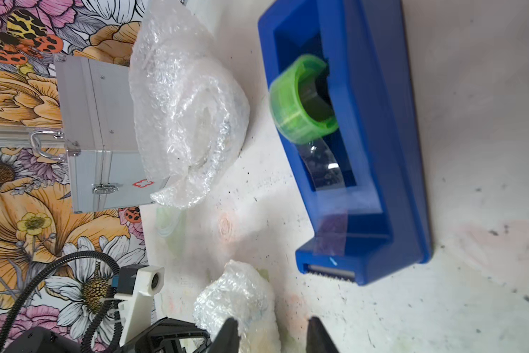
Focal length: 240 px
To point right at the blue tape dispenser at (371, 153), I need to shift five centimetres to the right and five centimetres up.
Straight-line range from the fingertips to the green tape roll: ten centimetres.
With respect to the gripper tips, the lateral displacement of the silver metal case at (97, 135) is twenty-six centimetres to the left.
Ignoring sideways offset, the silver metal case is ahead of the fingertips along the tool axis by twenty-nine centimetres.
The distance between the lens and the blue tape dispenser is eleven centimetres.
